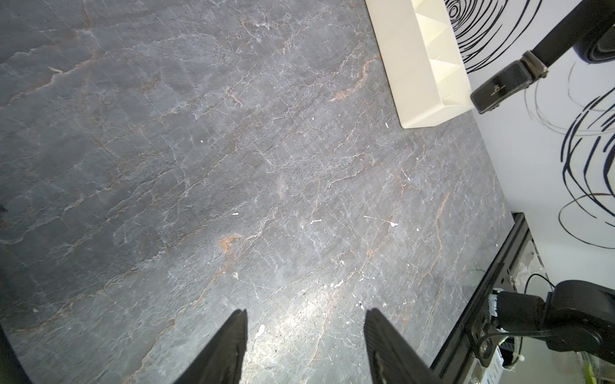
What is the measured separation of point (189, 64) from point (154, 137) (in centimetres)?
8.0

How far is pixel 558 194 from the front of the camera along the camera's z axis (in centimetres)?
49.6

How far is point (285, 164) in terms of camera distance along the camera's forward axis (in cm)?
24.6

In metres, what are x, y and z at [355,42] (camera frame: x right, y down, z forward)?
(0.081, -0.233, 0.351)

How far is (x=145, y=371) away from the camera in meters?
0.157

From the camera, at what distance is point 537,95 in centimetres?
47.1

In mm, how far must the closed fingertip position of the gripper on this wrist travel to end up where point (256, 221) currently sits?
134

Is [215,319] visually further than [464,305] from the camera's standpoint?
No

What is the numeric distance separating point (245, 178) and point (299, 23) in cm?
22.7

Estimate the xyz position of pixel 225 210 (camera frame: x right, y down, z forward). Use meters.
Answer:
(-0.076, 0.015, 0.205)

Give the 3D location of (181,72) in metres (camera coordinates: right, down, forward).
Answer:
(-0.120, -0.110, 0.208)

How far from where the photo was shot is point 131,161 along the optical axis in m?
0.176

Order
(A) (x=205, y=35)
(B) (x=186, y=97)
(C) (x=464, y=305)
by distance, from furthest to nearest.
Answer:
(C) (x=464, y=305) → (A) (x=205, y=35) → (B) (x=186, y=97)

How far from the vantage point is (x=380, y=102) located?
1.160 feet

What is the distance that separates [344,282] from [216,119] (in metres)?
0.220

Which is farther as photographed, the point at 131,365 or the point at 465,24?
the point at 465,24

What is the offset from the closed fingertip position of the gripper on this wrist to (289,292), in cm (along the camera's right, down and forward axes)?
(-1.6, 4.4, 12.6)

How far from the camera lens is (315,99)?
28.6 centimetres

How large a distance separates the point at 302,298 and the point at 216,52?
0.262m

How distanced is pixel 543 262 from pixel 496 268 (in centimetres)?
26.4

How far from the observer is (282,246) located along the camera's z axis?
22.7 cm

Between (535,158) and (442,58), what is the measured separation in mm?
347

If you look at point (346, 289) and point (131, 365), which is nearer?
point (131, 365)

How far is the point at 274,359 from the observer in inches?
7.95

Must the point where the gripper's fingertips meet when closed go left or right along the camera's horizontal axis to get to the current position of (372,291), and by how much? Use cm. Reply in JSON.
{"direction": "right", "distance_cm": 8.4}

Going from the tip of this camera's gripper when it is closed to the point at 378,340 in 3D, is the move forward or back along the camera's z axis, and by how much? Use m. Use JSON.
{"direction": "back", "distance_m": 0.019}

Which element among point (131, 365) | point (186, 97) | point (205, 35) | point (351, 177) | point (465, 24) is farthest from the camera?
point (465, 24)
